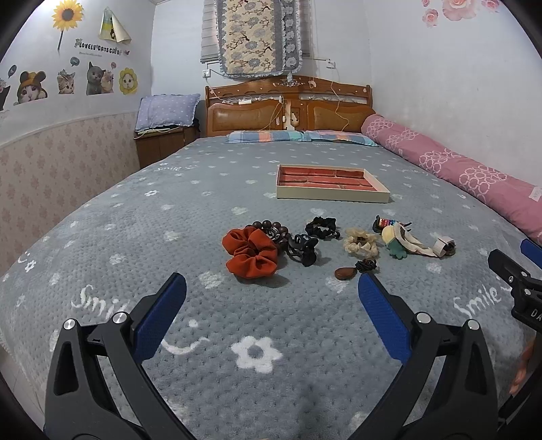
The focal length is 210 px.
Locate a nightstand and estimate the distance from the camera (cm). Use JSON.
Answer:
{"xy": [163, 146], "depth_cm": 178.3}

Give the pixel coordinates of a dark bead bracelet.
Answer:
[271, 228]

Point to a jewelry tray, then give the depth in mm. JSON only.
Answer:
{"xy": [332, 197], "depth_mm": 549}

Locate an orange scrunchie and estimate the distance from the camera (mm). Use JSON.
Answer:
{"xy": [251, 252], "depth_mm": 320}

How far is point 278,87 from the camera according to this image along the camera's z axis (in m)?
1.880

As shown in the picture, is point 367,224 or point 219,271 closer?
point 219,271

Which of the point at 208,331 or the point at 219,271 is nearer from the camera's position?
the point at 208,331

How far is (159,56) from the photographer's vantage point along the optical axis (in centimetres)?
166.6

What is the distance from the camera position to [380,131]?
60.64 inches

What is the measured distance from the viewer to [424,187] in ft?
2.166

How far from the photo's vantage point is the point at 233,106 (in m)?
1.911

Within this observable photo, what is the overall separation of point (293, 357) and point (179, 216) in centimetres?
40.7

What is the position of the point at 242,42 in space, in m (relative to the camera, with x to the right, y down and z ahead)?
(-0.300, -1.796, 1.596)

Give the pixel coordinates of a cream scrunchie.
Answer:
(361,241)

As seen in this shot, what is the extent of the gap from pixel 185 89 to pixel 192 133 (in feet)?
2.018

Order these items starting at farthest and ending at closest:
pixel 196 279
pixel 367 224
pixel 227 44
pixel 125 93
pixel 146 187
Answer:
pixel 227 44
pixel 125 93
pixel 146 187
pixel 367 224
pixel 196 279

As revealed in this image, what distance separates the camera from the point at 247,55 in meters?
1.676

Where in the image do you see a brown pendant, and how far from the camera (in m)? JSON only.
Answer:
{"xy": [346, 272], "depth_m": 0.297}

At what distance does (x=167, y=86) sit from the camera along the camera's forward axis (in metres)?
1.862

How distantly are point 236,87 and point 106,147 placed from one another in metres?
1.422

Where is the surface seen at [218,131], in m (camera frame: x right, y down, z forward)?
(-0.526, -0.844, 1.943)

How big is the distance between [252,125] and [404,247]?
1891mm

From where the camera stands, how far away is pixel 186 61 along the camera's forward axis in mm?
1739
